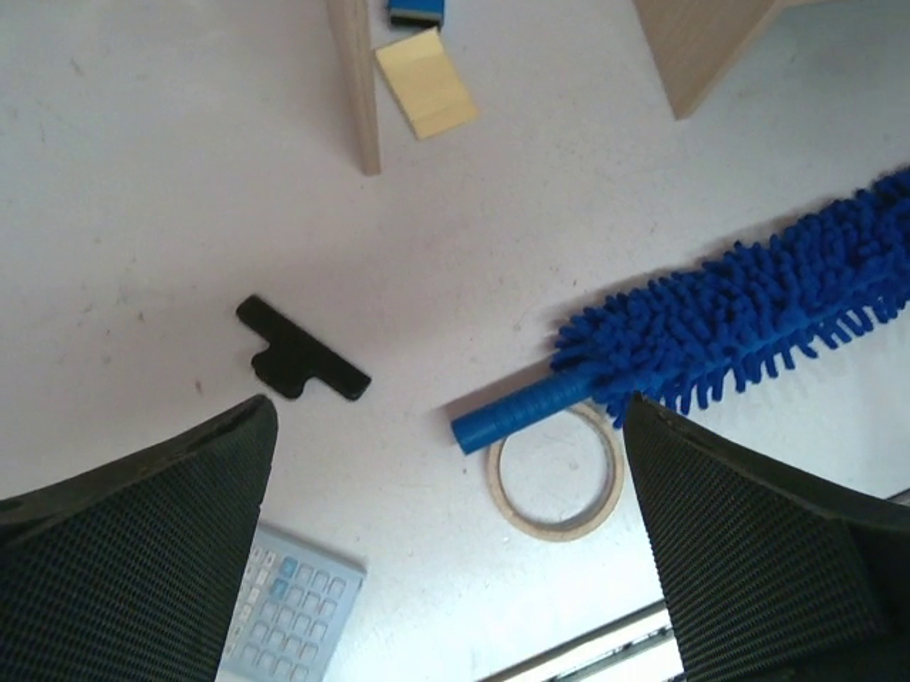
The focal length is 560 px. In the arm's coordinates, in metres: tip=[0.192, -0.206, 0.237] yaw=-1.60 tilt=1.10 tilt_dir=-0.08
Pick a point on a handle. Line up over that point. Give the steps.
Handle: pixel (519, 409)
Where the gripper would land: (416, 442)
Error right in the picture ≈ 0.063 m
Error up in the picture ≈ 0.020 m
Picture right, in the arm's axes = (cos(yaw), sin(yaw)) = (cos(-1.60), sin(-1.60)) = (-0.029, -1.000)
Picture up, in the arm's axes = (-sin(yaw), cos(yaw)) = (1.000, -0.029)
Move = error right × picture right + error up × picture up = 0.063 × (-0.029, -1.000) + 0.020 × (1.000, -0.029) = (0.018, -0.064) m
Target = tip + move = (0.192, -0.206) + (0.018, -0.064) = (0.210, -0.270) m
Distance to move = √(0.018² + (-0.064)²) = 0.066 m
Lined up before the move (within 0.02 m)? 0.066 ≥ 0.02, so no
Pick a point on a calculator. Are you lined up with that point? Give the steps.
Calculator: pixel (292, 613)
Where the gripper would land: (416, 442)
Error right in the picture ≈ -0.073 m
Error up in the picture ≈ -0.100 m
Picture right, in the arm's axes = (cos(yaw), sin(yaw)) = (cos(-1.60), sin(-1.60)) = (-0.029, -1.000)
Picture up, in the arm's axes = (-sin(yaw), cos(yaw)) = (1.000, -0.029)
Move = error right × picture right + error up × picture up = -0.073 × (-0.029, -1.000) + (-0.100) × (1.000, -0.029) = (-0.098, 0.076) m
Target = tip + move = (0.192, -0.206) + (-0.098, 0.076) = (0.094, -0.130) m
Distance to move = √((-0.098)² + 0.076²) = 0.124 m
Lined up (within 0.02 m)? 0.124 ≥ 0.02, so no
